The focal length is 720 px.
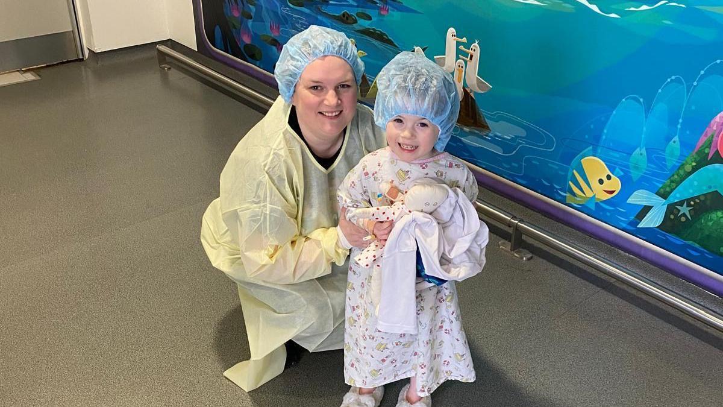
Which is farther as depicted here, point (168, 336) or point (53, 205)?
point (53, 205)

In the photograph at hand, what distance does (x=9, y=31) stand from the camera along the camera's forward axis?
458cm

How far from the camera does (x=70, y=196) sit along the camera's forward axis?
3.24 metres

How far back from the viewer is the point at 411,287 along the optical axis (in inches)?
69.3

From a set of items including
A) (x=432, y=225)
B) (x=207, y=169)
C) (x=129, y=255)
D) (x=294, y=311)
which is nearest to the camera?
(x=432, y=225)

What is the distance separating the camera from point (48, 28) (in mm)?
4723

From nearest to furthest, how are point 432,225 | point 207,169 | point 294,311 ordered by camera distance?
point 432,225 < point 294,311 < point 207,169

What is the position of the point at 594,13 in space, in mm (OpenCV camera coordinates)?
(822, -670, 2539)

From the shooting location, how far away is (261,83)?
14.4 feet

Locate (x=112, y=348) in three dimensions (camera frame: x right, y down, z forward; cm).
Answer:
(-81, 47, 234)

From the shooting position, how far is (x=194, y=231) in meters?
2.98

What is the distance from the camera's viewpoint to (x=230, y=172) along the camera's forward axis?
2074mm

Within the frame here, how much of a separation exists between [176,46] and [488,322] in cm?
352

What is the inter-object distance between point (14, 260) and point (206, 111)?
1.61 meters

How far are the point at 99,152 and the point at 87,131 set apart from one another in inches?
12.4

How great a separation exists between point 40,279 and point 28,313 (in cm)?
21

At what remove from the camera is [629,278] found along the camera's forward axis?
2.50 meters

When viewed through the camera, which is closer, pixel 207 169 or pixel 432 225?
pixel 432 225

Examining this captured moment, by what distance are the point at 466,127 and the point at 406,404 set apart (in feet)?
4.92

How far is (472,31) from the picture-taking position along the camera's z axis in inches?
118

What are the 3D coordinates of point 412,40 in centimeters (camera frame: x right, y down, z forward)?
(23, -74, 328)

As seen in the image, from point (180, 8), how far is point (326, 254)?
3.40m

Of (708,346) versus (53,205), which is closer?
(708,346)
